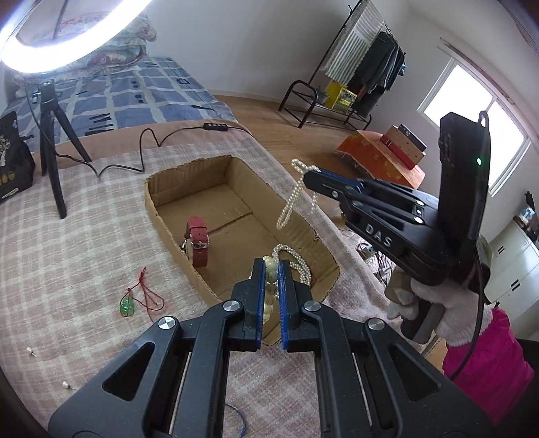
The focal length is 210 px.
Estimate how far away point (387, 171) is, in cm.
133.9
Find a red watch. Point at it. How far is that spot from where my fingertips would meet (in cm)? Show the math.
Where the fingertips would meet: at (269, 266), depth ≈ 13.1 cm
Red watch: at (195, 230), depth ≈ 22.3 cm
Ahead = object depth − fingertip depth = 22.3 − 13.1 = 9.2 cm
Right of the fingertips ≈ -8.4 cm
Down from the fingertips ≈ -1.5 cm
Total distance = √(ahead² + right² + down²) = √(9.2² + (-8.4)² + (-1.5)²) = 12.5 cm
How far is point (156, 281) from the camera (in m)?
0.22
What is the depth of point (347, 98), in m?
1.83
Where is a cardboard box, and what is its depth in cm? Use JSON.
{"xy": [393, 134], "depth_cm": 148.7}
